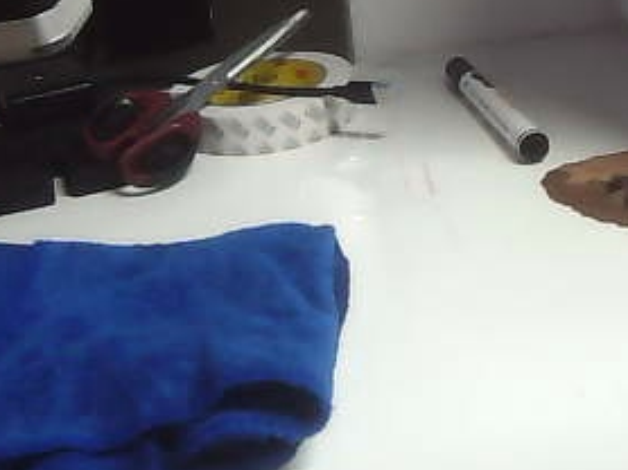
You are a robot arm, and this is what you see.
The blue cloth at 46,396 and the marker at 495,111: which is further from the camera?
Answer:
marker
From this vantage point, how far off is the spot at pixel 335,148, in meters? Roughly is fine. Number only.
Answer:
0.64
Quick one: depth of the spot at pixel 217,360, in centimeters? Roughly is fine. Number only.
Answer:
37
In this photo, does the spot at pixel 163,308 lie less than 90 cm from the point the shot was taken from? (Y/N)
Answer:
Y
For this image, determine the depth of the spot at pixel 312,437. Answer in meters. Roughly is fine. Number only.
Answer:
0.39
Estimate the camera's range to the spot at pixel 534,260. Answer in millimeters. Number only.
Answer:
481
